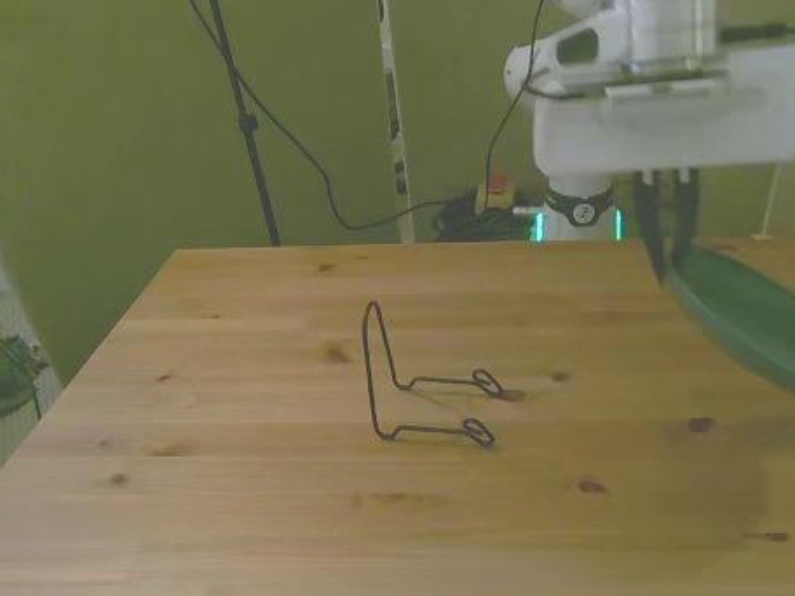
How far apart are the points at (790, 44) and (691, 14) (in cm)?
8.0
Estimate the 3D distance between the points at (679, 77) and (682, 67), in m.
0.007
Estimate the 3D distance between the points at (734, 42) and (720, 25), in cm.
2.0
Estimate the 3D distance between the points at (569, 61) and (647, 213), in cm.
13.2
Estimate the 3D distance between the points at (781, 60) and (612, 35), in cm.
11.6
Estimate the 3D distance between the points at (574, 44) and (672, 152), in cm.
10.7
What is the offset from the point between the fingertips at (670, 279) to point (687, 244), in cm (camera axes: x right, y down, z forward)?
0.7, -2.7, -2.5
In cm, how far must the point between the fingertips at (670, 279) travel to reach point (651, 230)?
4.9
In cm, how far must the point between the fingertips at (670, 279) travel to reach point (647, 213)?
6.3
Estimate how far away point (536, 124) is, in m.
0.52
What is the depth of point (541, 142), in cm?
52.4
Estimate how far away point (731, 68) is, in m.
0.47
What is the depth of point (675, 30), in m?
0.45
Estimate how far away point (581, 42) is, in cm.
48.0
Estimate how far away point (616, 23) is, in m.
0.47
